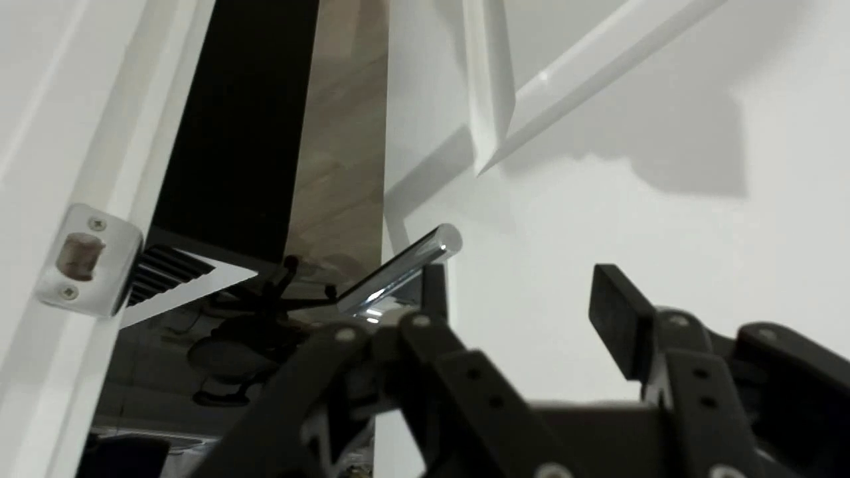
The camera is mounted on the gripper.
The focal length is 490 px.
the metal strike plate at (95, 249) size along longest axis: 2.2 inches
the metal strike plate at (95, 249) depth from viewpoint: 10.7 inches
